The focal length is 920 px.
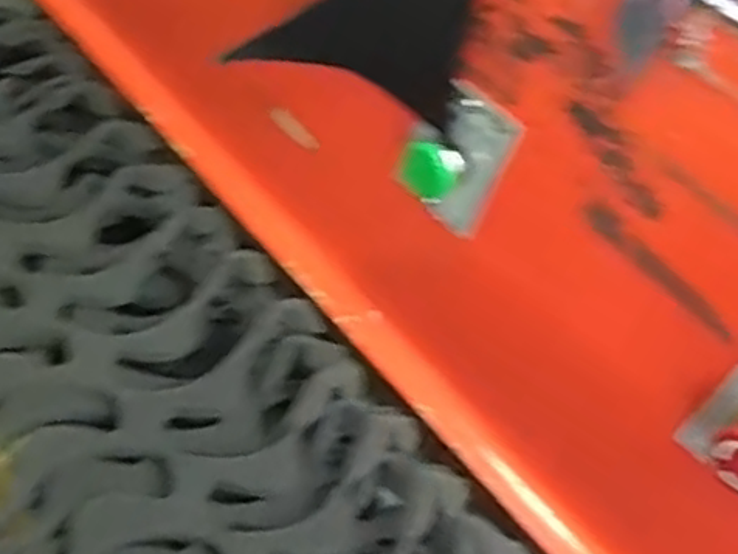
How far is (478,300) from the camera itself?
0.687 metres

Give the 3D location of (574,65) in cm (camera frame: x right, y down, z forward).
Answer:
(9.8, -10.4, 45.6)

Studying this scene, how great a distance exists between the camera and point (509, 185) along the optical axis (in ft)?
2.225

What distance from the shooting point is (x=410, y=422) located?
0.638 meters

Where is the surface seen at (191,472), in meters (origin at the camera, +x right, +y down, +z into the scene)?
(-0.109, 0.116, 0.555)

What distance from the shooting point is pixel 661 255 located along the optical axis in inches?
18.22

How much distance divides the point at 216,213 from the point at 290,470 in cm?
22.8

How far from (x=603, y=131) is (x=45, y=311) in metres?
0.368

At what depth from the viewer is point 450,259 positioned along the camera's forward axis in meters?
0.695

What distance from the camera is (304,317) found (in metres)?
0.655

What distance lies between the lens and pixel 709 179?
43.6 centimetres

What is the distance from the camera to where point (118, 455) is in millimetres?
546

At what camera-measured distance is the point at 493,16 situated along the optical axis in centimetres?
47.1

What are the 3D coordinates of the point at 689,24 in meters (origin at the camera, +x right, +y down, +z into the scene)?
(0.133, -0.108, 0.398)
